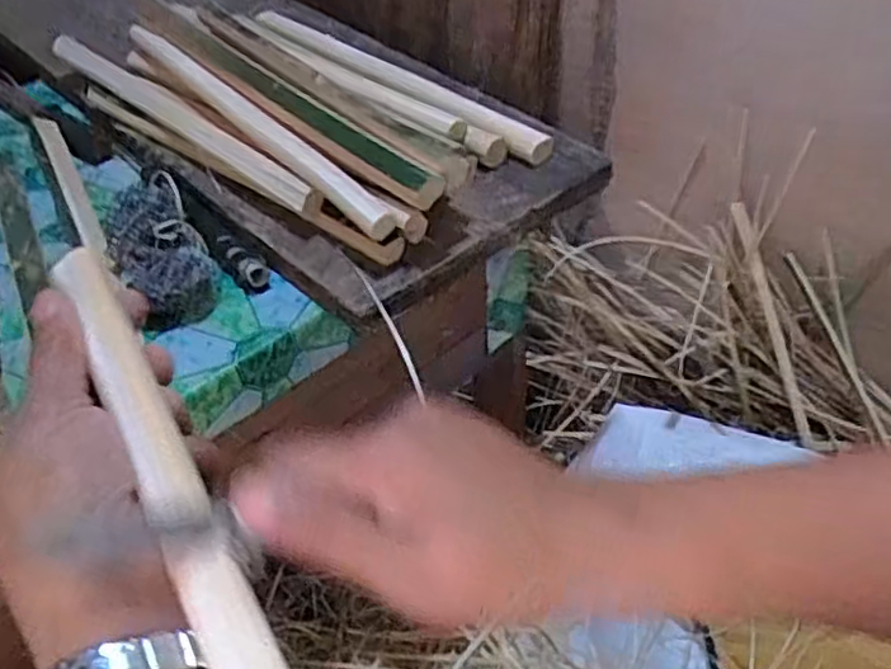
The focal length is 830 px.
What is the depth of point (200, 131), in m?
0.554
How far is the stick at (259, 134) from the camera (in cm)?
52.4
